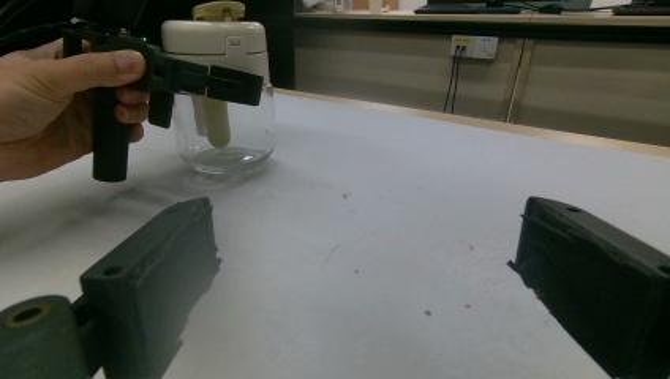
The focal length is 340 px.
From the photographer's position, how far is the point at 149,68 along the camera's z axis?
21.0 centimetres

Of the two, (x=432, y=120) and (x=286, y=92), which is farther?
(x=286, y=92)

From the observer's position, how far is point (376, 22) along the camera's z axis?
1472 mm

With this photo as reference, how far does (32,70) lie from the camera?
197 mm

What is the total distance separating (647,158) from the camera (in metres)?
0.334

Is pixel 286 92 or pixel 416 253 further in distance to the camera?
pixel 286 92

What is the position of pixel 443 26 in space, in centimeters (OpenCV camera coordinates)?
(43.2, -64.8, 135.7)

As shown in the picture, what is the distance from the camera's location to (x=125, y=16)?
232mm

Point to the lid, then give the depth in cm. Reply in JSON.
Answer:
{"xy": [214, 40], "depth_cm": 24.2}

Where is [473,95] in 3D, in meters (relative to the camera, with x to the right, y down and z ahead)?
(0.578, -0.390, 1.427)

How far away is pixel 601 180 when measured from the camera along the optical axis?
0.962ft

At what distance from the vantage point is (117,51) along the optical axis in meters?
0.207

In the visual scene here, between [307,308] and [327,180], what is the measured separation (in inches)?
5.52

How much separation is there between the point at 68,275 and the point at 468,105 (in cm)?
150.4

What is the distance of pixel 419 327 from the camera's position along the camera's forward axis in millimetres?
168

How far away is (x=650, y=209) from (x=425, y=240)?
17.9cm

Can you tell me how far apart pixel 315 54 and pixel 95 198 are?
61.15 inches

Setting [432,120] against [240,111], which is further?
[432,120]
